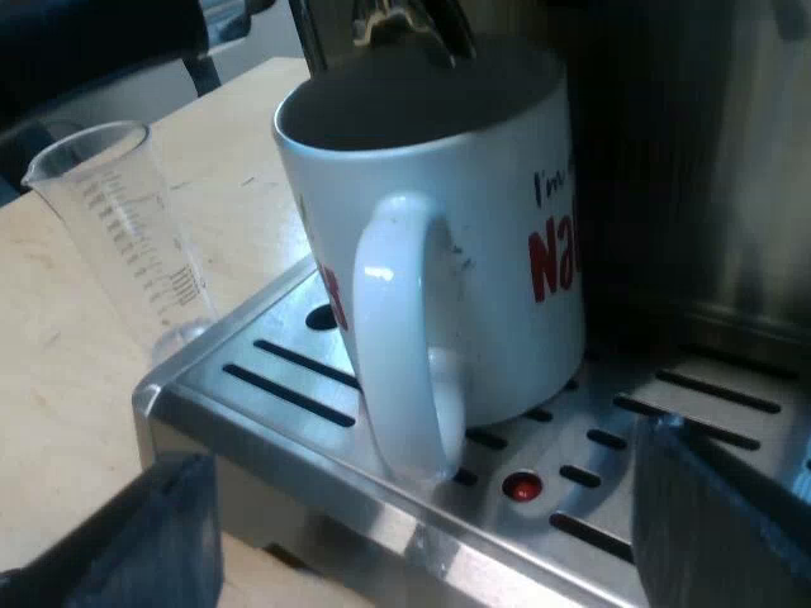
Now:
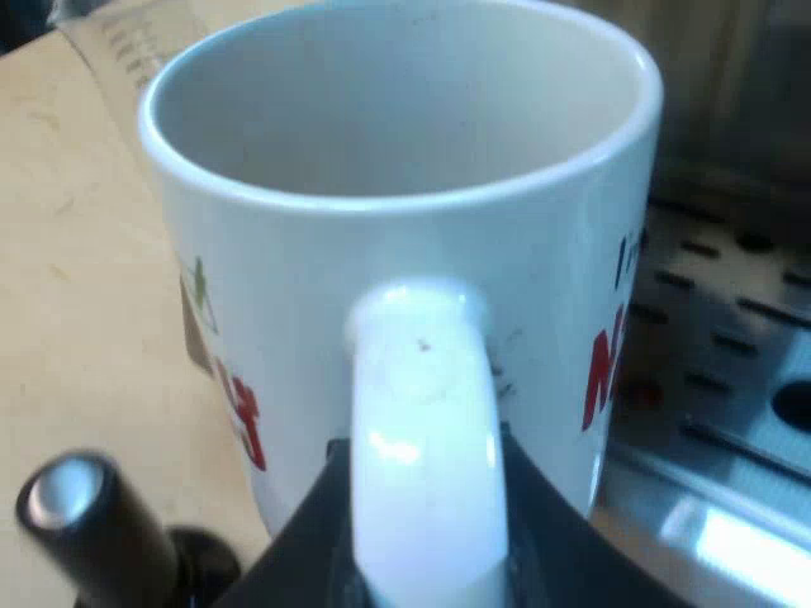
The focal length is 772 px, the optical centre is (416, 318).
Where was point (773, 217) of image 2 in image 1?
[664, 323]
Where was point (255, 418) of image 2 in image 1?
moved
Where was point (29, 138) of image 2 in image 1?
[25, 277]
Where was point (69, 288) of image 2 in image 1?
[49, 414]
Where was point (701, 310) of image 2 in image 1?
[594, 411]
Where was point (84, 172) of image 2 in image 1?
[72, 306]
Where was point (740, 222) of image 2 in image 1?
[635, 328]
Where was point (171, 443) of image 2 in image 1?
hidden
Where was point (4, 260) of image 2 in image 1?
out of view
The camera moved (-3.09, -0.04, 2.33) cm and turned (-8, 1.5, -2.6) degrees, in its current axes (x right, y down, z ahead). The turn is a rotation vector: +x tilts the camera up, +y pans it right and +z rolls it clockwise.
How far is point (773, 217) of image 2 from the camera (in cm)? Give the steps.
Same point in image 1: (664, 323)
Lens distortion: small
Without the rotation = (664, 323) rotated by (8, -1.5, 2.6) degrees = (646, 226)
Shift in x = 646 - 773 = -127 px
Pixels from centre = 646 - 416 = 230 px
Depth = (focal length * move right - pixels from centre * move ahead) / shift = (772 * (-3.09) - 230 * 2.33) / (-127) = (-2385.48 - 535.9) / (-127) = -2921.38 / (-127) = 23.0 cm
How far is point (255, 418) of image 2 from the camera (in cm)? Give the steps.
Same point in image 1: it moved, so can't triangulate
Depth ~ 13.9 cm
